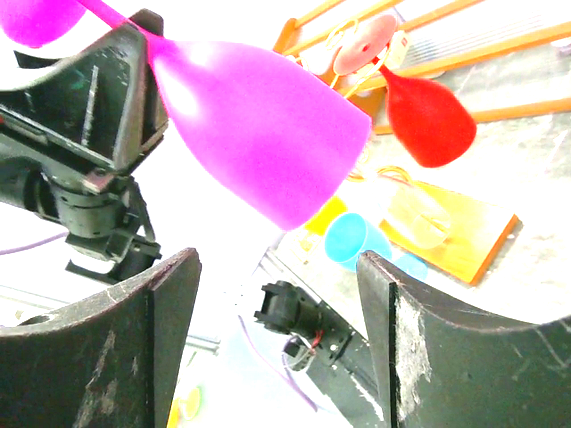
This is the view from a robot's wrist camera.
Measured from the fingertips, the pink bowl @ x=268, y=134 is 5 cm away.
